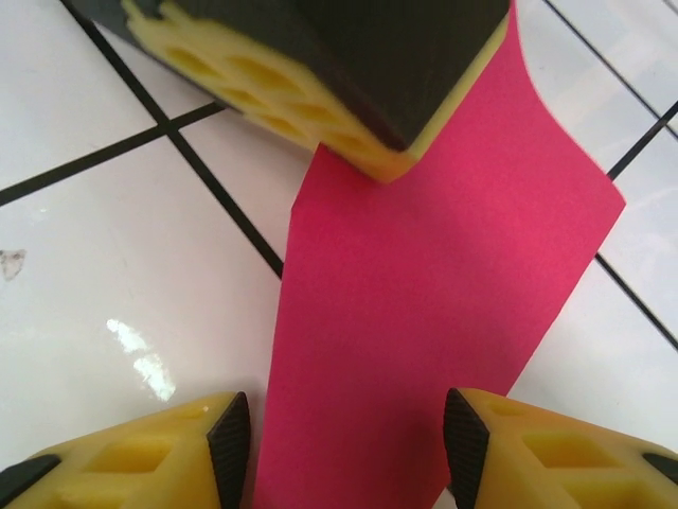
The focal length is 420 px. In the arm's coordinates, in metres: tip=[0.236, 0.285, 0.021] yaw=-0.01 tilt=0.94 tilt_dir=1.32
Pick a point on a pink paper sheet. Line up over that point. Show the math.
Pink paper sheet: pixel (427, 281)
Spot straight below the gripper: (335, 417)
Offset right in the image ~ 0.026 m
Offset up in the image ~ 0.036 m
Image right, in the arm's axes = (cos(yaw), sin(yaw)) = (cos(-0.01), sin(-0.01)) = (1.000, -0.010)
Image up, in the arm's axes = (-sin(yaw), cos(yaw)) = (0.010, 1.000)
Move = offset right * image right + offset up * image up = 0.026 * (1.000, -0.010) + 0.036 * (0.010, 1.000) = (0.026, 0.036) m
Goal = tip + move = (0.236, 0.285) + (0.026, 0.036) = (0.262, 0.321) m
Length of the move = sqrt(0.026**2 + 0.036**2) = 0.044 m
Lined up already (within 0.02 m)? 0.044 >= 0.02, so no
